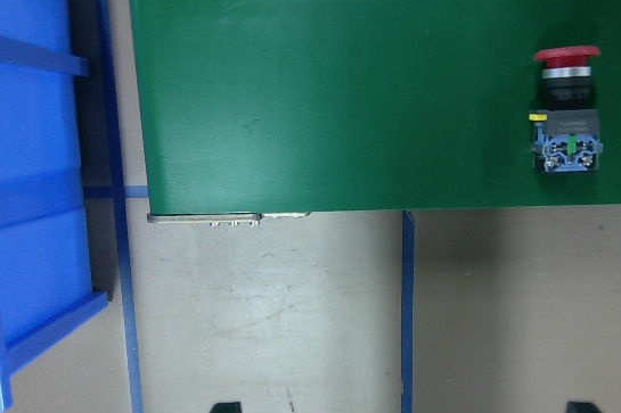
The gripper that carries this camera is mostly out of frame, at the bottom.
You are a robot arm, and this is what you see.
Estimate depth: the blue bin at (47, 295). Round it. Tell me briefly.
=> I'd estimate 15 inches.
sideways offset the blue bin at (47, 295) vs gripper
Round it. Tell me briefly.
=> About 10 inches to the left.
